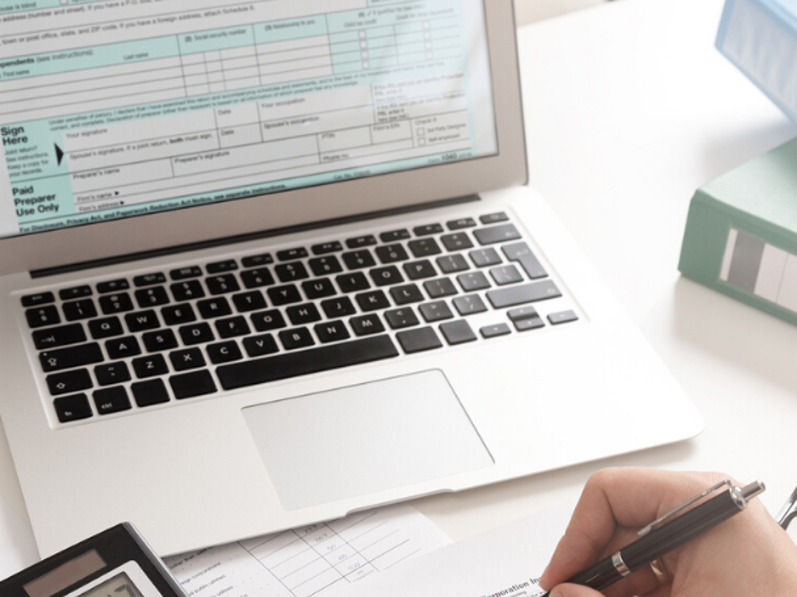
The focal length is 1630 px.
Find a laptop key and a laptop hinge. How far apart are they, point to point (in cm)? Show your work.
Laptop key: at (306, 362), depth ≈ 79.9 cm
Laptop hinge: at (243, 238), depth ≈ 87.1 cm
Gap in the image plane ≈ 8.2 cm
Depth gap = 87.1 - 79.9 = 7.2 cm
Distance = sqrt(gap in the image plane^2 + depth gap^2) = sqrt(8.2^2 + 7.2^2) = 10.9 cm
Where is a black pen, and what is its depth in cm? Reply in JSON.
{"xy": [644, 549], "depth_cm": 65.9}
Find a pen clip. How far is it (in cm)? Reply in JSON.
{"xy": [732, 491], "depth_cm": 65.8}
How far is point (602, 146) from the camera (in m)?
1.000
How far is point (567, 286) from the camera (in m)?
0.848
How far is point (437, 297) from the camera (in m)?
0.840
